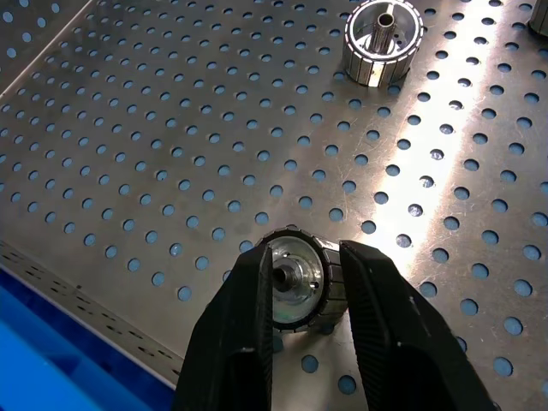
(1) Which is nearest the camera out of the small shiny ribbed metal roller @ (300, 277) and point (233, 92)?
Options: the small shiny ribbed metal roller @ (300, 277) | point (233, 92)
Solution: the small shiny ribbed metal roller @ (300, 277)
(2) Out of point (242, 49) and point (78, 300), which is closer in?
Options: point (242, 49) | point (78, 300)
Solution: point (78, 300)
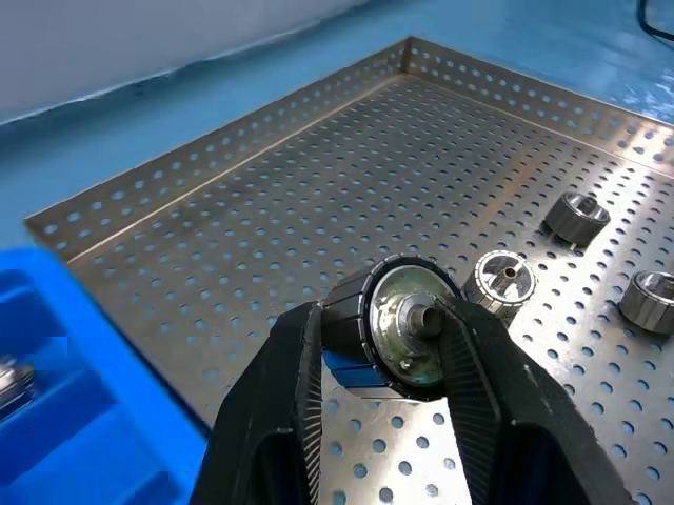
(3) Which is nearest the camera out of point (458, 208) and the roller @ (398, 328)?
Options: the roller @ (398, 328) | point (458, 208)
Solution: the roller @ (398, 328)
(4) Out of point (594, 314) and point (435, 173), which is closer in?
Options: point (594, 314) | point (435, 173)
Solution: point (594, 314)
